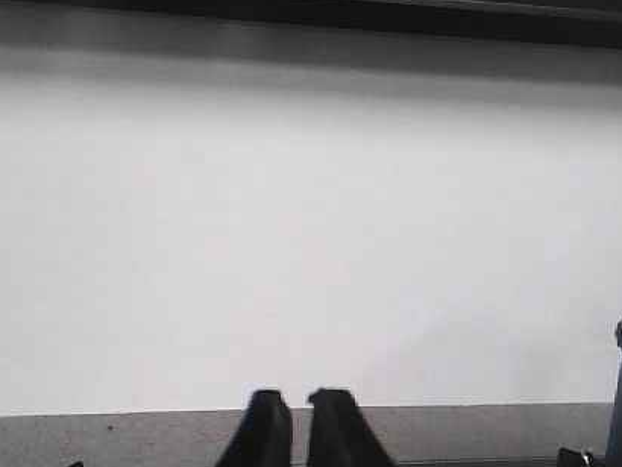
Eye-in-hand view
The depth at the spot at 531,173 is 613 mm.
From the spot at 331,115 to the spot at 116,29 it is 167 mm.
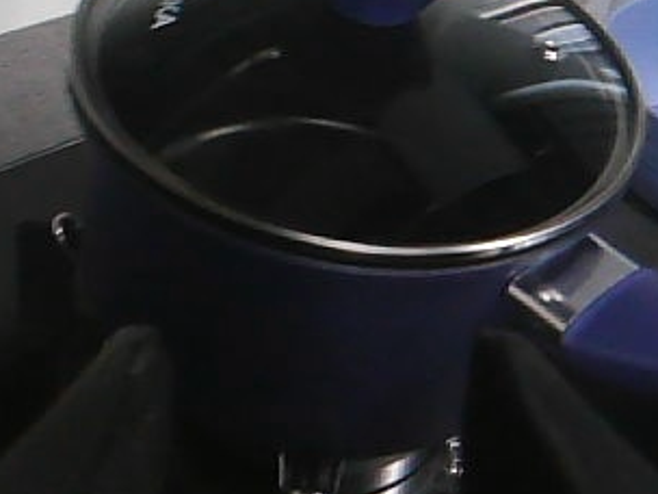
The depth at the spot at 14,421 is 386 mm.
From the spot at 14,421 to the spot at 180,456 it is 68 mm.
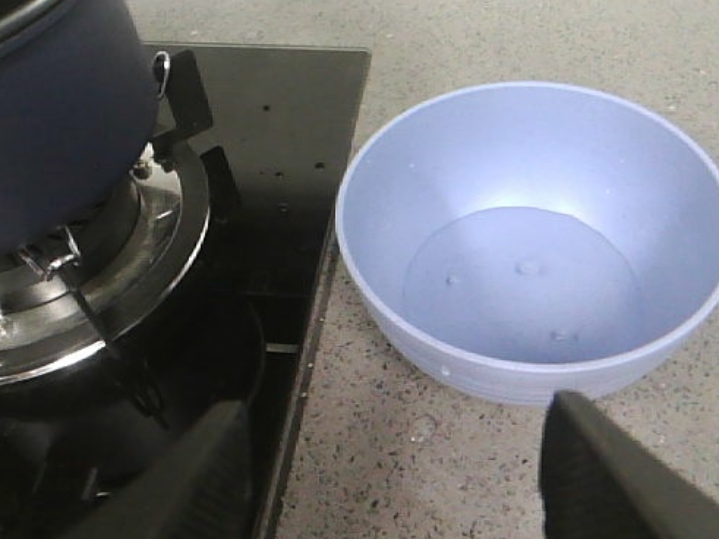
The depth at the spot at 388,311 is 242 mm.
From the spot at 388,311 to the spot at 5,194 it is 144 mm.
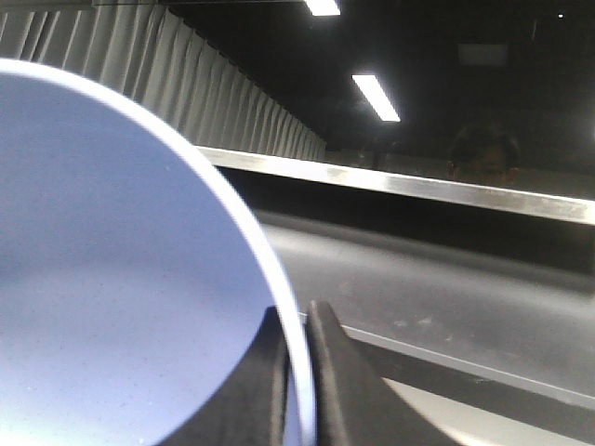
The depth at the spot at 32,127 is 132 mm.
From the spot at 138,153 to the spot at 32,127 it is 30 mm.
